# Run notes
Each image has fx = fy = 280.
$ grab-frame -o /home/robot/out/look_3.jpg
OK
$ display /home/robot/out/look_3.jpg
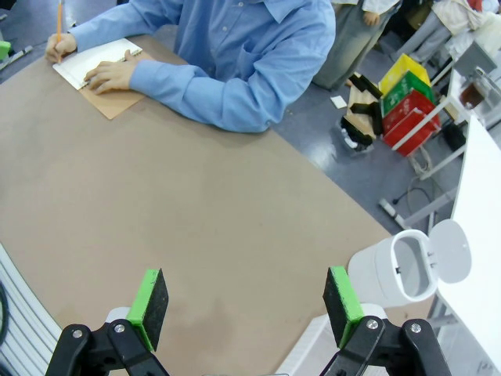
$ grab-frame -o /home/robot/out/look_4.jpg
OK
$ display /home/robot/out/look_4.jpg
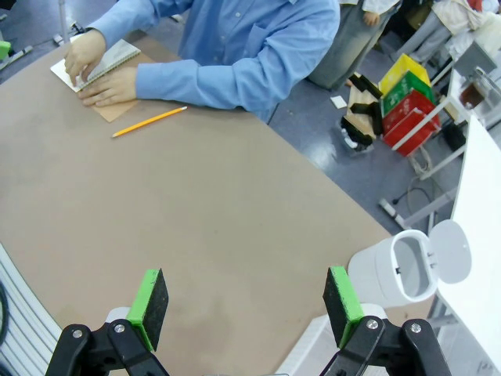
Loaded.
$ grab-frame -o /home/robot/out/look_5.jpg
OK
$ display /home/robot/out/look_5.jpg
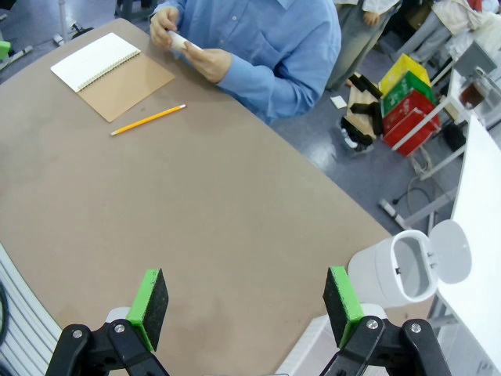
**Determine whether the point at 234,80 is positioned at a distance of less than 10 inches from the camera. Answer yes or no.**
no

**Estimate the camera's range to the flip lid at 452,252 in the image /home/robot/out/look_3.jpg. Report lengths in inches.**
Its depth is about 16.0 inches.

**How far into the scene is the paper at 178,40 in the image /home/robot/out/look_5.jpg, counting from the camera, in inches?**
Roughly 22.1 inches.

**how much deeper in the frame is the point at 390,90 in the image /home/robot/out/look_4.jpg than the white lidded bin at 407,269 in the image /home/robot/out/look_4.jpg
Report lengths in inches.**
That's about 69.8 inches.

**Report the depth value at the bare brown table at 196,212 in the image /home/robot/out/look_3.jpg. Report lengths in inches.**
About 20.3 inches from the camera.

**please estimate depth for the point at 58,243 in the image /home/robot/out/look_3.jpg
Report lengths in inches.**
The depth is 16.3 inches.

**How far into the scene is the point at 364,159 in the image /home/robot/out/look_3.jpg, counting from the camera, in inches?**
Around 79.3 inches.

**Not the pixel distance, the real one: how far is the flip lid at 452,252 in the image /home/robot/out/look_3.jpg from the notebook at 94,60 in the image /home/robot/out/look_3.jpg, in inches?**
~35.3 inches

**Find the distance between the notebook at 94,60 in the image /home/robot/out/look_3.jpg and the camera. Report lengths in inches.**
23.4 inches from the camera.

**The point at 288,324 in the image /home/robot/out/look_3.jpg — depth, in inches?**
18.7 inches.

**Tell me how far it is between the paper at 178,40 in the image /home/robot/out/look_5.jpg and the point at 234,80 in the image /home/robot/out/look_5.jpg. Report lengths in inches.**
About 6.3 inches apart.

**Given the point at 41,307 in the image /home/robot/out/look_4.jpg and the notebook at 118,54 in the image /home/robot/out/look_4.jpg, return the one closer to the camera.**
The nearer one is the point at 41,307 in the image /home/robot/out/look_4.jpg.

